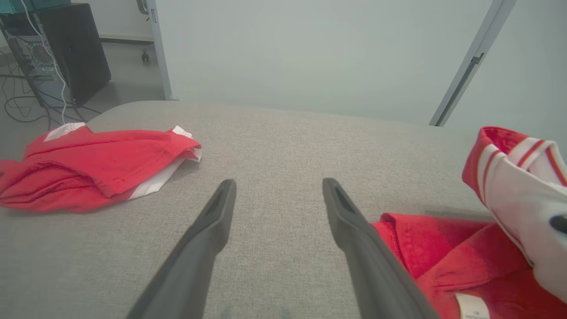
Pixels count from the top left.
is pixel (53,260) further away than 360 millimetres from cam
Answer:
no
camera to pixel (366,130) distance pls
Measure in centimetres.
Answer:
42.4 centimetres
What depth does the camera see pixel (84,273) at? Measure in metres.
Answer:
0.185 metres
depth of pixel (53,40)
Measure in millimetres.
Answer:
980 millimetres
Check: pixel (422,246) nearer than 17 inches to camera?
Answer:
yes
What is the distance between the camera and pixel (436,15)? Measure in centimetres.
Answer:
60.2 centimetres
